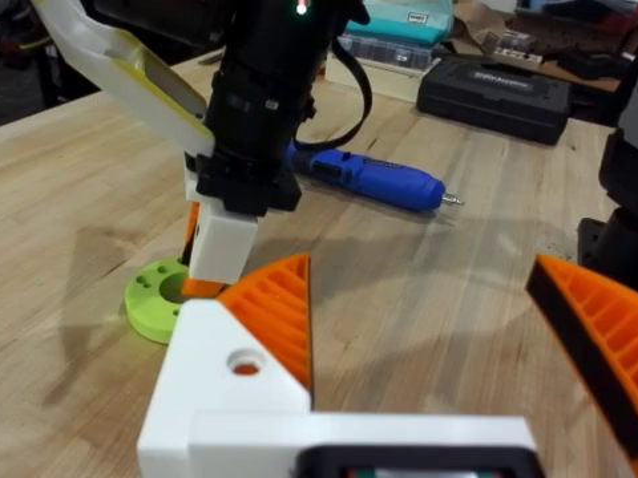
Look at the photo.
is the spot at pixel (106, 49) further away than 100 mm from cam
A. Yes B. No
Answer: A.
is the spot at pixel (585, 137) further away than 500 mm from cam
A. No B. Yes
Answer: B.
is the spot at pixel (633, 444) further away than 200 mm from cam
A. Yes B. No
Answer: B.
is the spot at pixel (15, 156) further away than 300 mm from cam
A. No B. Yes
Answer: B.
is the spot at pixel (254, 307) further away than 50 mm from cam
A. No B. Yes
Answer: B.
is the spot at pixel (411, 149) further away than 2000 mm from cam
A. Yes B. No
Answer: B.
